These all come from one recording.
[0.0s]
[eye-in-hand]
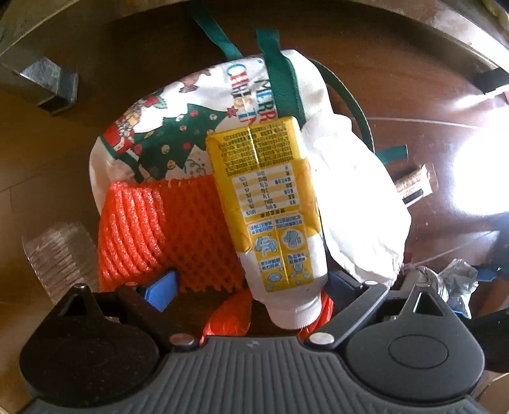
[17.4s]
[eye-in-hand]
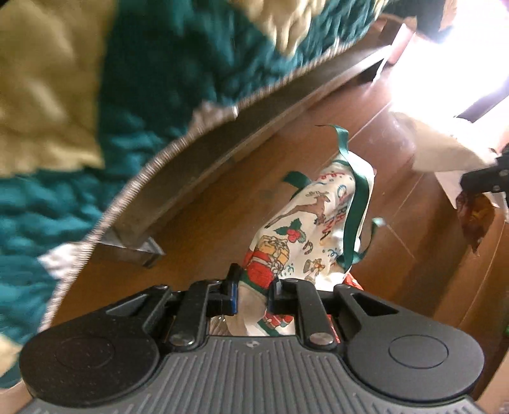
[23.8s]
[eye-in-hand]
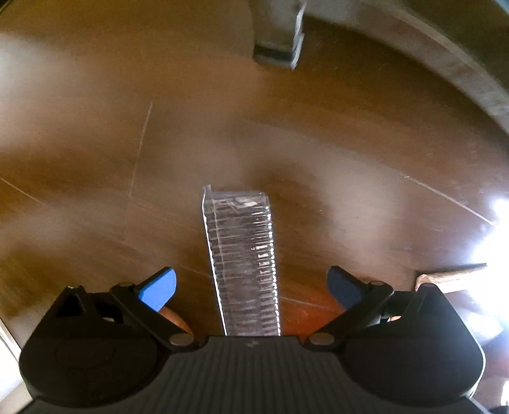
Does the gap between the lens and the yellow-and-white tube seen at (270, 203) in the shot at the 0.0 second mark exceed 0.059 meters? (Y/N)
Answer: Y
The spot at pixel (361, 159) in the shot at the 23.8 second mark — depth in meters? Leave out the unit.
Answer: 0.188
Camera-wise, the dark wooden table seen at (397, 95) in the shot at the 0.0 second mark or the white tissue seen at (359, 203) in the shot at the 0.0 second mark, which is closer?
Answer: white tissue
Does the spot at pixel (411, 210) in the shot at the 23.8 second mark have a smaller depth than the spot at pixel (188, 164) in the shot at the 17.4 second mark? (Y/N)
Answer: Y
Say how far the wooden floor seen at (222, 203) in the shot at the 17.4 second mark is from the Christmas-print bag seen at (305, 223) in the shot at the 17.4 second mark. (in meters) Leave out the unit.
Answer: 0.230
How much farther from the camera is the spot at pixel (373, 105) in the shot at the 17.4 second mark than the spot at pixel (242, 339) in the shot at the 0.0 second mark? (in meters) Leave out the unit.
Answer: 0.322
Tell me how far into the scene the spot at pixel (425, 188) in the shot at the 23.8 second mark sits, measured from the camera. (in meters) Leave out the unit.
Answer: 0.185
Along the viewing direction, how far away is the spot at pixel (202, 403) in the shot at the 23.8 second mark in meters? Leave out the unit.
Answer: 0.039
